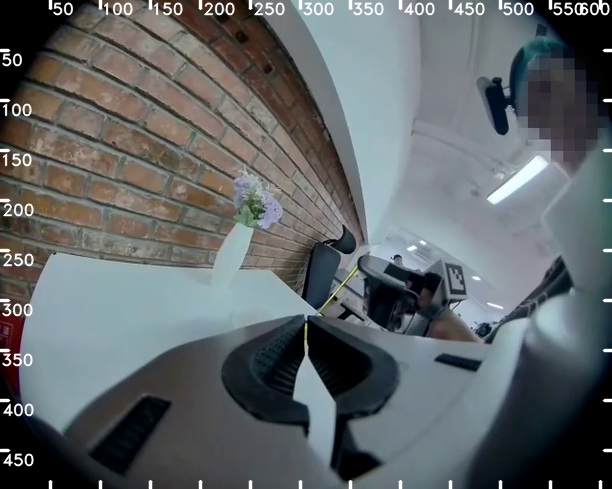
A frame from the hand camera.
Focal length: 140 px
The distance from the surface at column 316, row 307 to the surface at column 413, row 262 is 15 feet.
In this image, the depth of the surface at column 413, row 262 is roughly 13 feet.
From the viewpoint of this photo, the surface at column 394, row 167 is 5 feet away.
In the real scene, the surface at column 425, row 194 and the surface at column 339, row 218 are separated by 9 feet, point to point.
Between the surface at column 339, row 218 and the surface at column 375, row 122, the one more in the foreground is the surface at column 375, row 122.
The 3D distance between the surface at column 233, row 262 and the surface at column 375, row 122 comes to 3 feet.
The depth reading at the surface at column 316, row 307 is 4 feet.
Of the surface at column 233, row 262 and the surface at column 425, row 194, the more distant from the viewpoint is the surface at column 425, row 194.
